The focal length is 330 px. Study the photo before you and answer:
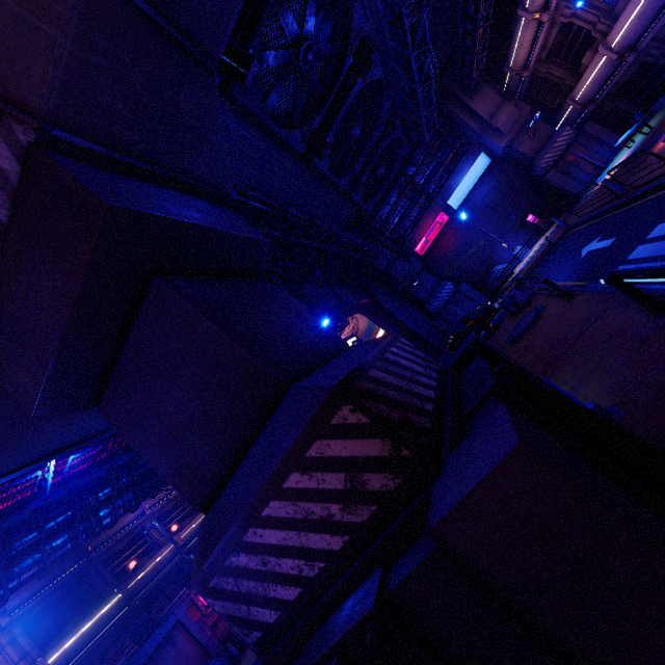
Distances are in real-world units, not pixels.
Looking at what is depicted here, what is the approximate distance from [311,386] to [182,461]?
6.64 feet

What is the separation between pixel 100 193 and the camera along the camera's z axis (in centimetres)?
310

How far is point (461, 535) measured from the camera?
1794mm

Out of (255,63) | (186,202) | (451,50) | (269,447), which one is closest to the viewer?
(269,447)

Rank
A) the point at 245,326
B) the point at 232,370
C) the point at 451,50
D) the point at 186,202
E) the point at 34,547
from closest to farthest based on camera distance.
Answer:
the point at 232,370, the point at 245,326, the point at 186,202, the point at 34,547, the point at 451,50

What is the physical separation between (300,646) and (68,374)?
360 cm

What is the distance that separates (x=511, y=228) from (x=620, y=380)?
2566 cm

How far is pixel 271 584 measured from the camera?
2982 millimetres

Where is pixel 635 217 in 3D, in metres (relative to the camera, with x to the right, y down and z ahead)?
(10.56, -4.00, 11.59)

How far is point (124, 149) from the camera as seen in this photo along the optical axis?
13.0 feet

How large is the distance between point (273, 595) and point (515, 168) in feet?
107

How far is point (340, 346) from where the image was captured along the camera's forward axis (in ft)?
15.7

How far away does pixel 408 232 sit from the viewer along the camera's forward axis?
29938mm

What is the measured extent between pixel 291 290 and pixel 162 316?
41.1 ft

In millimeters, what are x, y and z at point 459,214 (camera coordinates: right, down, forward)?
(11060, -10247, 28891)

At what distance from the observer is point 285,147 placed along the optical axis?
1315 centimetres

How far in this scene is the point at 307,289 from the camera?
19.7 meters

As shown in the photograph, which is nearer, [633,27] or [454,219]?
[633,27]

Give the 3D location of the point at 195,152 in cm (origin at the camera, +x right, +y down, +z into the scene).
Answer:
(-196, -259, 477)

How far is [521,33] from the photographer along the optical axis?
62.0 ft

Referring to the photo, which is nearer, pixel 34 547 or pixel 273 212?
pixel 273 212

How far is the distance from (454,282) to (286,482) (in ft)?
97.9

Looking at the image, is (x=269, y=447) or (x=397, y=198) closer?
(x=269, y=447)
